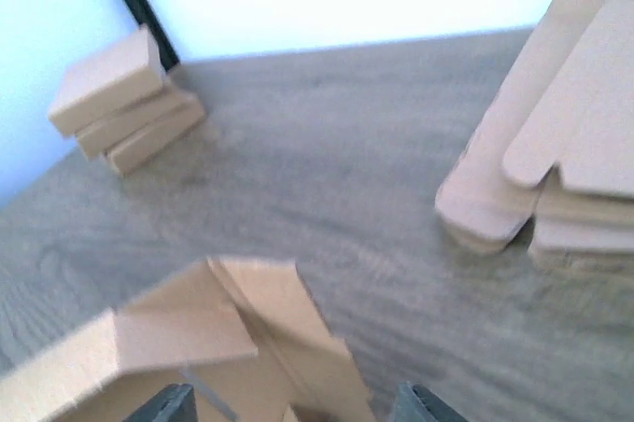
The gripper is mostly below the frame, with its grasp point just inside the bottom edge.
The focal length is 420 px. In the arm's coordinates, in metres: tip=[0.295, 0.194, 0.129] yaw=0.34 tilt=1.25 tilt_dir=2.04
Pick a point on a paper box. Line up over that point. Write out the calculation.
Paper box: at (236, 328)
Going straight down, the gripper lands: below the image
Offset right in the image ~ -0.026 m
Offset up in the image ~ 0.038 m
Image right, in the arm's axes = (cos(yaw), sin(yaw)) = (cos(0.34), sin(0.34)) = (0.943, 0.333)
Image up, in the arm's axes = (-sin(yaw), cos(yaw)) = (-0.333, 0.943)
Move = offset right * image right + offset up * image up = -0.026 * (0.943, 0.333) + 0.038 * (-0.333, 0.943) = (-0.037, 0.027) m
Target = tip + move = (0.295, 0.194) + (-0.037, 0.027) = (0.258, 0.221) m
Length of the move = sqrt((-0.037)**2 + 0.027**2) = 0.046 m
Lined up already (within 0.02 m)? 0.046 >= 0.02, so no
